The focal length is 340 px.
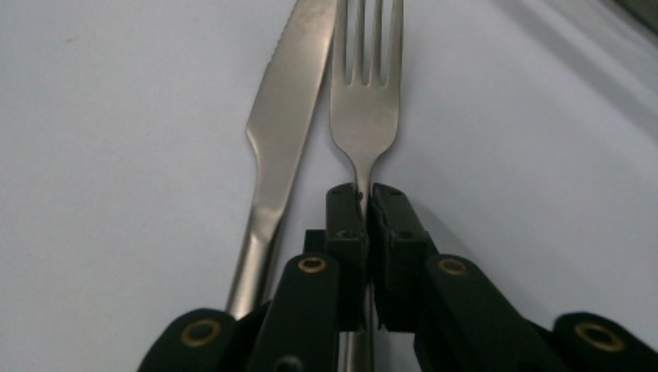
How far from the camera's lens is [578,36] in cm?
12.6

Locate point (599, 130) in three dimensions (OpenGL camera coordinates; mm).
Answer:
(97, 20, -120)

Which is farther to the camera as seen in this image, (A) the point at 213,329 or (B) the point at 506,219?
(B) the point at 506,219

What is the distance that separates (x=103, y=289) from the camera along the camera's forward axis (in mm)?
107

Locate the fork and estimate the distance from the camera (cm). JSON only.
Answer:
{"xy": [365, 109], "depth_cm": 9.5}

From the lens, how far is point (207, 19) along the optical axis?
0.12 m

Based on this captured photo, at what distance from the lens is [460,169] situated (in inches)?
4.56

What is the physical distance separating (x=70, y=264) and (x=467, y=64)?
6.00 inches

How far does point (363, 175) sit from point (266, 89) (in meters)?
0.05

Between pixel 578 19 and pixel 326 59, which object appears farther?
pixel 578 19

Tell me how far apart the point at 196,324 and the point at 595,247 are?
0.408 ft

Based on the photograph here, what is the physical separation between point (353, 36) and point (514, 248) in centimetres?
8.6

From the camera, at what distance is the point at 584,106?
4.77 inches

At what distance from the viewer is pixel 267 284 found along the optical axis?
10.8 cm

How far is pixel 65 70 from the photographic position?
121 mm

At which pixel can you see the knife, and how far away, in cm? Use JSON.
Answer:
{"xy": [275, 154], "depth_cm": 11.5}

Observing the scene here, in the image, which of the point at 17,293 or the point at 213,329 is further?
the point at 17,293

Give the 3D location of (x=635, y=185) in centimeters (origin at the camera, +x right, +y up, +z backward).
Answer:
(10.6, 0.0, -11.6)

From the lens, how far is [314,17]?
11.1 centimetres
